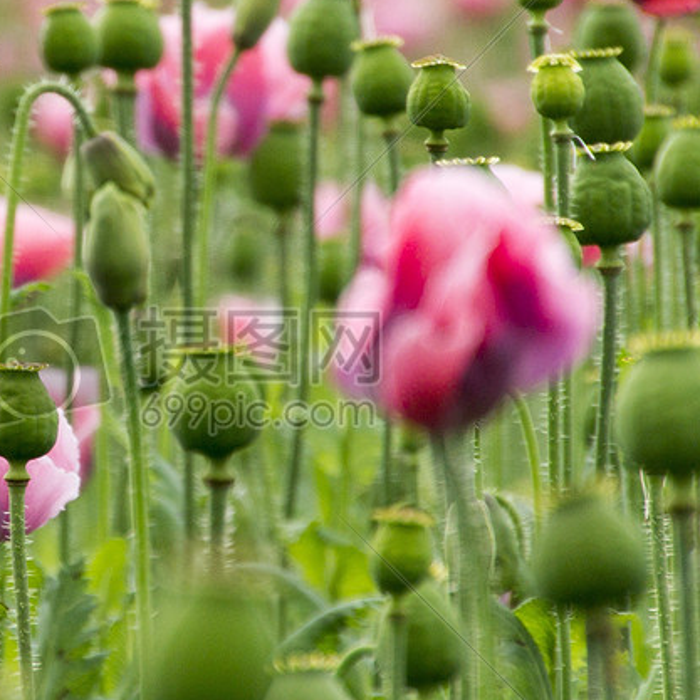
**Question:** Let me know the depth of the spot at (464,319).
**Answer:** about 0.902 metres

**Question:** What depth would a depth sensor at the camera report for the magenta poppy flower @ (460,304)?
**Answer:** about 0.900 metres

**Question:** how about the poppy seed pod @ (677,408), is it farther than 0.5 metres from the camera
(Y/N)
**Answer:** Y

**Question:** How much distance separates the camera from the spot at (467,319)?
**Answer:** about 0.901 metres

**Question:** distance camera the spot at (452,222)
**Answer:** about 0.906 metres

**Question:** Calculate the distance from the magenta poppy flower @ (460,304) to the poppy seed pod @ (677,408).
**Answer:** about 0.096 metres

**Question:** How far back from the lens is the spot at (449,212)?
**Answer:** about 0.908 metres

